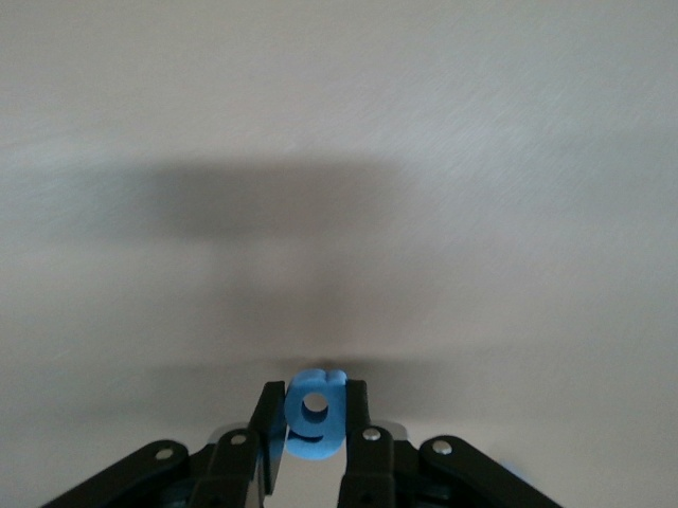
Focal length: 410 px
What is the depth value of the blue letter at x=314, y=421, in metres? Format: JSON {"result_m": 0.15}
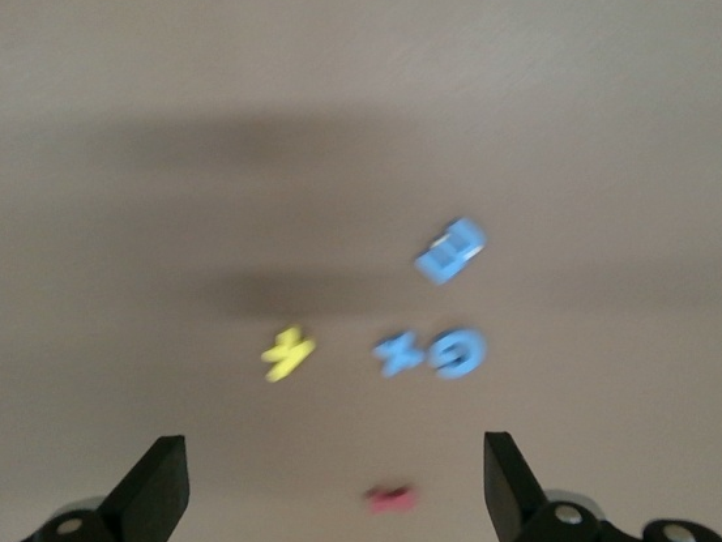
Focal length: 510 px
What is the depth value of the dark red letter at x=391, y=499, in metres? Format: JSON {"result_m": 0.38}
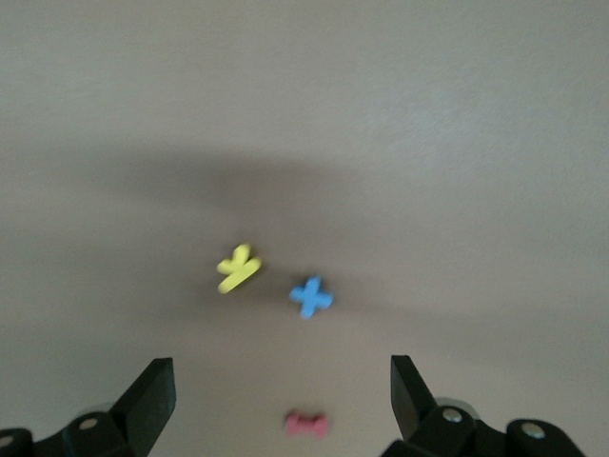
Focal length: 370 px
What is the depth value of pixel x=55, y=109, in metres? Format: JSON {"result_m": 0.26}
